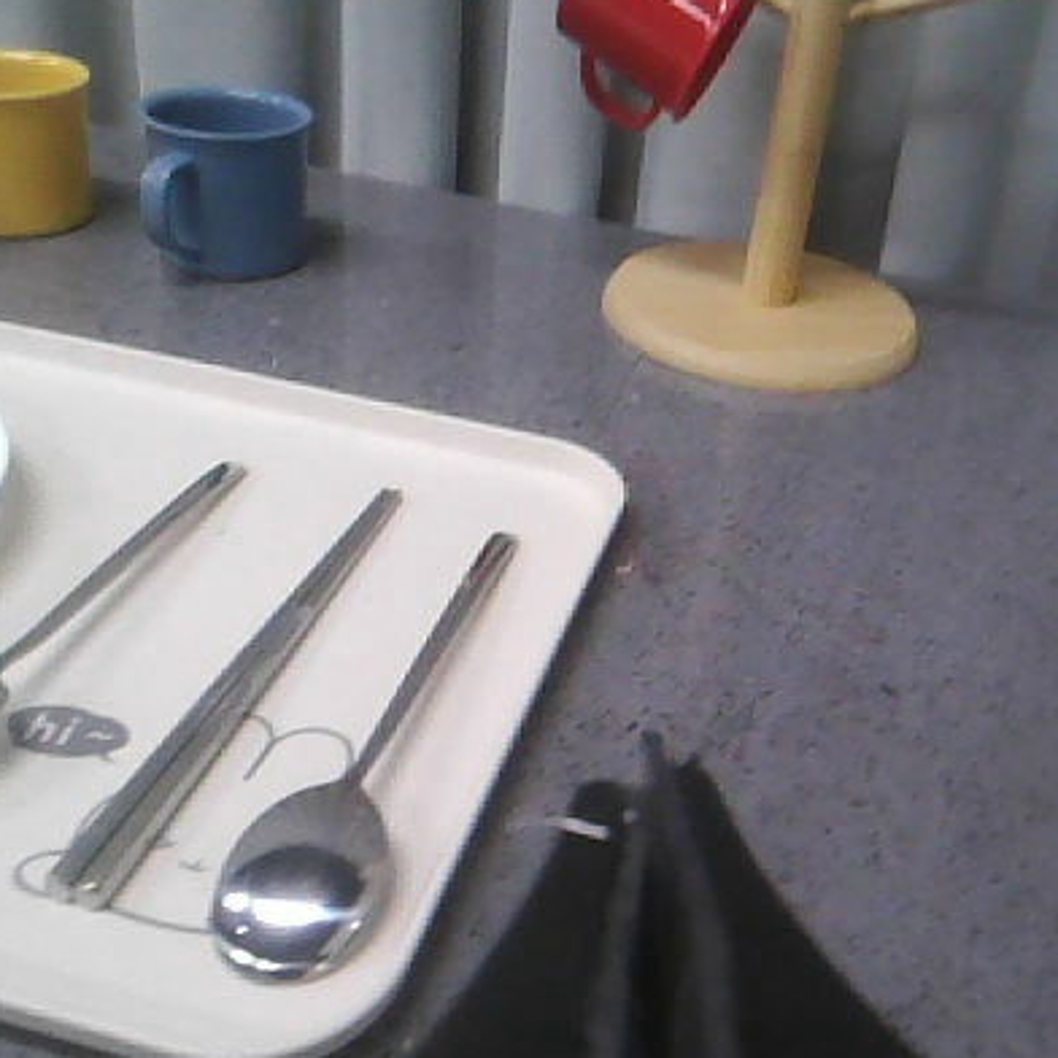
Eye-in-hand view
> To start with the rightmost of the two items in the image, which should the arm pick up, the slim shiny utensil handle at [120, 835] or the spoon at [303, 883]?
the spoon
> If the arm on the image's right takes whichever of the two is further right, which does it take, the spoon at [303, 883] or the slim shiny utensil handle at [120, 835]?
the spoon
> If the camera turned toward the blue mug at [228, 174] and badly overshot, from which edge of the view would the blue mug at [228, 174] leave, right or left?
right
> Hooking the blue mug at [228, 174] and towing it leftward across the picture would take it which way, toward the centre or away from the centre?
away from the centre
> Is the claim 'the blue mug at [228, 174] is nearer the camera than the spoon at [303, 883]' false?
yes
